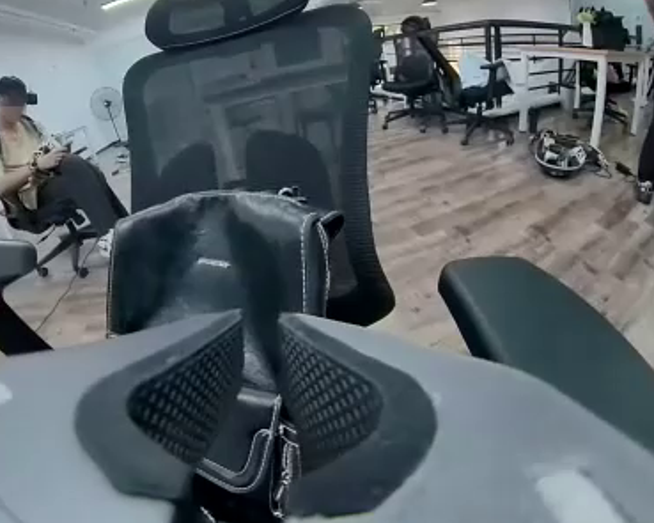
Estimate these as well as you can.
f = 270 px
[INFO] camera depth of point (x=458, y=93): 1881 millimeters
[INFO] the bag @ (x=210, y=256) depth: 223 millimeters
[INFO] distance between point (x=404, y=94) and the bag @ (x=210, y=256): 2942 millimeters
